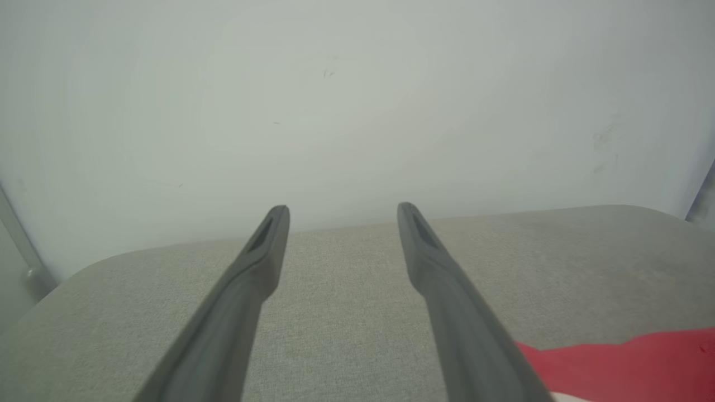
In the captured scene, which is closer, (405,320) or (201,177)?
(405,320)

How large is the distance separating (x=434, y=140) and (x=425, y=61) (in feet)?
0.549

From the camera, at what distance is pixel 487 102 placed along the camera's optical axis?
612mm

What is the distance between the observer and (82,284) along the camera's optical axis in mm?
357

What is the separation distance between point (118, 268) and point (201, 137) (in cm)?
26.5

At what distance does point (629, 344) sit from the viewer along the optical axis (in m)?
0.240

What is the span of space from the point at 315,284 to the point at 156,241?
475 millimetres

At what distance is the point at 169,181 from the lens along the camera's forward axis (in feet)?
1.816

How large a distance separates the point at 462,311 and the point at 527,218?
0.520 meters

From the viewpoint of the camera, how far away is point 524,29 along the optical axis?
0.567 meters

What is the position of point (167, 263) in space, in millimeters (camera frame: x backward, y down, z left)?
(-393, 109, 279)

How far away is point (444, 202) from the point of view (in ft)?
2.265

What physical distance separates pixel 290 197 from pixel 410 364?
443 mm

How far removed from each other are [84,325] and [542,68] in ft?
2.924

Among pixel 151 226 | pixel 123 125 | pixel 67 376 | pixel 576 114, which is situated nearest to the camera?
pixel 67 376

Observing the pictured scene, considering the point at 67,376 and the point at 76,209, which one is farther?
the point at 76,209

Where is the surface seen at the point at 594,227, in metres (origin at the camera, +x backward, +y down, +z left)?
(-0.459, 0.066, -0.406)

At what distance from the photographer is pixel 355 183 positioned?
2.055 ft

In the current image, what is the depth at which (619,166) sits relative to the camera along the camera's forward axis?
76.0 centimetres

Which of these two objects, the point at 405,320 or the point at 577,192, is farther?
the point at 577,192

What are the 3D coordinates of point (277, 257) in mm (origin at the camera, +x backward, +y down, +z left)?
(-87, 22, 25)

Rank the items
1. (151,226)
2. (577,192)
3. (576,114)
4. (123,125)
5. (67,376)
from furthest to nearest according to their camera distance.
(577,192)
(576,114)
(151,226)
(123,125)
(67,376)

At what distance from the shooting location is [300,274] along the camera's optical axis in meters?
0.354
